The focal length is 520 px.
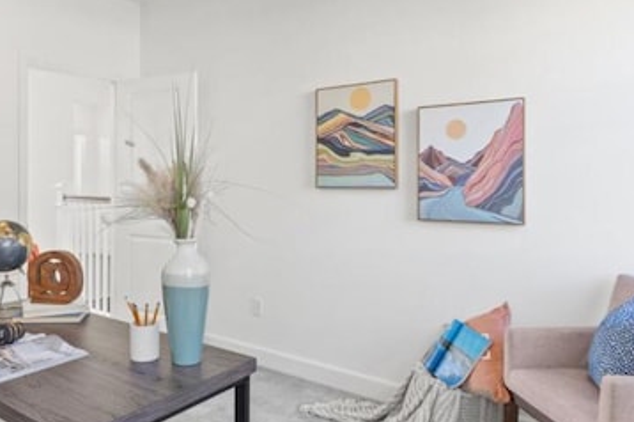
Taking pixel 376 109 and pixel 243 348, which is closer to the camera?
pixel 376 109

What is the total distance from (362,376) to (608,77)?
6.56 ft

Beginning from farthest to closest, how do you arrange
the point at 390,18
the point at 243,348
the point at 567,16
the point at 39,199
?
the point at 39,199, the point at 243,348, the point at 390,18, the point at 567,16

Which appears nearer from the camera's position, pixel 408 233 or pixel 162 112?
pixel 408 233

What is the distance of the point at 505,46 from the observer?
2735 millimetres

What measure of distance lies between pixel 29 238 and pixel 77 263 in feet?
0.69

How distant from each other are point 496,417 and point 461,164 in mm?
1210

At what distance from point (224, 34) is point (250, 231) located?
1447 millimetres

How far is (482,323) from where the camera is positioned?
270 cm

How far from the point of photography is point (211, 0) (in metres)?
3.73

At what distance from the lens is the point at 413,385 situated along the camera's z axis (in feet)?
8.71

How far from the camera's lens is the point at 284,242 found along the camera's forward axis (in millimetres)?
3490

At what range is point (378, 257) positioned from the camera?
10.3ft

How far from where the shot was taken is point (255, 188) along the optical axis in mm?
3605

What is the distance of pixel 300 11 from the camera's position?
3.35 m

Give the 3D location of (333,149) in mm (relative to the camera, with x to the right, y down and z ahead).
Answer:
(89, -381, 3244)

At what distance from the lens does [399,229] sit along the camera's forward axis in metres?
3.07

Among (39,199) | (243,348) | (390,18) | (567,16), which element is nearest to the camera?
(567,16)

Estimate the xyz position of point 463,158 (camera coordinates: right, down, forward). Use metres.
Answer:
(0.74, -0.28, 2.83)

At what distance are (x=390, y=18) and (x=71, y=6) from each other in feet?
7.65

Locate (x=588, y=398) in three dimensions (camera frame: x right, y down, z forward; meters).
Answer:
(0.95, 0.66, 2.06)

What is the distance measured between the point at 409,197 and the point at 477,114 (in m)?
0.57
